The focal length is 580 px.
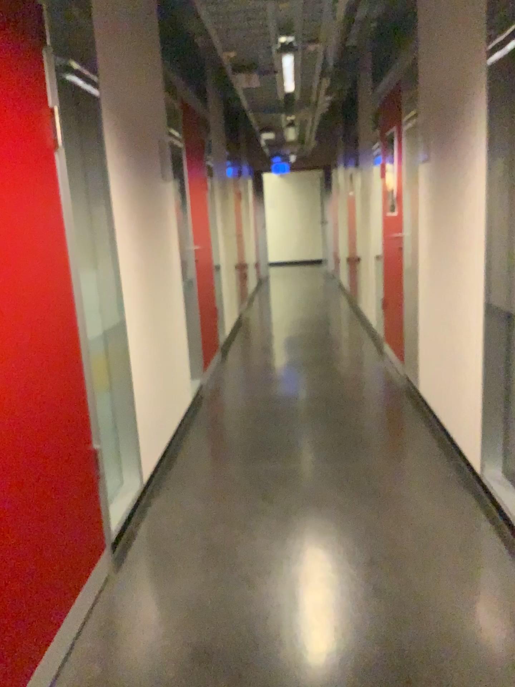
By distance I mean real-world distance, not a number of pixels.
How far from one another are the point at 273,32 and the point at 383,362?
100 inches

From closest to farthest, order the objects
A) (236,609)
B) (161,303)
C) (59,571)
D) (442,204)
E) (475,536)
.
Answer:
(59,571) < (236,609) < (475,536) < (442,204) < (161,303)

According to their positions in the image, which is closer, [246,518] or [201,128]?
[246,518]

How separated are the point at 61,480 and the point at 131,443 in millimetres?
841

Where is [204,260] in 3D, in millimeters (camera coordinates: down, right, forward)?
(-589, -409, 4512)

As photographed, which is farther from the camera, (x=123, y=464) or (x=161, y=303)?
(x=161, y=303)

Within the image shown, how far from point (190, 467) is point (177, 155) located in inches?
83.0

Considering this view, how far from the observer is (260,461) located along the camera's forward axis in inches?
118

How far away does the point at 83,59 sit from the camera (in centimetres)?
219

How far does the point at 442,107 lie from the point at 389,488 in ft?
5.96

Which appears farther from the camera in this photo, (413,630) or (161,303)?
(161,303)

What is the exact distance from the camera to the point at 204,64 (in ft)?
13.1

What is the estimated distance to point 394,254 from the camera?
4.44 meters

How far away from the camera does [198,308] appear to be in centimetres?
434

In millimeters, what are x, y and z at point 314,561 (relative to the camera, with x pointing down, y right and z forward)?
(820, 210, 2111)

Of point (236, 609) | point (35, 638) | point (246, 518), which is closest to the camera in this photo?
point (35, 638)

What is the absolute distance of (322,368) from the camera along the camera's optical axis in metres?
4.64

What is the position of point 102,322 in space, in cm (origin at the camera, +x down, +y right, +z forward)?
(-6, -65, 244)

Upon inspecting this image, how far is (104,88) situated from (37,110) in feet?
2.57

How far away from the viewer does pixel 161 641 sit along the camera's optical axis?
5.77 ft

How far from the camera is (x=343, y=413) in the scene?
3615 millimetres

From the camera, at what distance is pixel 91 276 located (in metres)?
2.33

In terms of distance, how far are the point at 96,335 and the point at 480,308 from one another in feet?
5.11
